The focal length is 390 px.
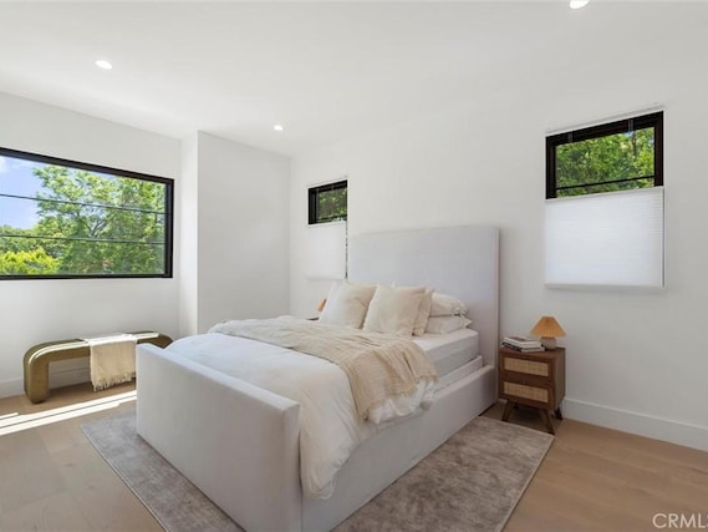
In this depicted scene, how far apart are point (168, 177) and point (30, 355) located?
225 cm

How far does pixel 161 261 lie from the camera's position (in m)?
4.73

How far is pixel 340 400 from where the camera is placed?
193 centimetres

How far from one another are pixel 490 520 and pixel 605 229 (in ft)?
6.93

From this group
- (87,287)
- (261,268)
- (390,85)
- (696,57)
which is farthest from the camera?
(261,268)

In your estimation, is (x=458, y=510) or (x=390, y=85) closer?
(x=458, y=510)

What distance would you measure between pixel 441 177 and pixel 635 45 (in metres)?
1.72

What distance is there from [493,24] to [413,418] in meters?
2.54

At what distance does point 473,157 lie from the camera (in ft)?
11.7

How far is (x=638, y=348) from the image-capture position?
270cm

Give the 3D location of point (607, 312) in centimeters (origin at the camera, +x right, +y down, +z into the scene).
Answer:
(188, 34, 283)

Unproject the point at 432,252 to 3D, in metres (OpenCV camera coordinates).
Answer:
(0.75, -0.13, 3.69)

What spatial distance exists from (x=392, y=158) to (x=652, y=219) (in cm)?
241

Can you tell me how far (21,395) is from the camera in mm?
3684

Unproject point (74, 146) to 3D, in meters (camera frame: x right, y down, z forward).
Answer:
(-2.74, -1.17, 4.00)

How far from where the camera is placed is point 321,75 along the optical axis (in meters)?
3.20

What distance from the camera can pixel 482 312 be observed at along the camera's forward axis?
3372mm

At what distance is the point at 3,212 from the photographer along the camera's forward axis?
3.68 meters

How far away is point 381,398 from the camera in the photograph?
2.04m

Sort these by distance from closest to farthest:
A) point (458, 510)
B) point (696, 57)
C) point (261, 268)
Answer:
point (458, 510) → point (696, 57) → point (261, 268)

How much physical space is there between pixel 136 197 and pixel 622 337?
489 cm

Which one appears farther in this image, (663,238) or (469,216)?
(469,216)

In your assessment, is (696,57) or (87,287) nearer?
(696,57)
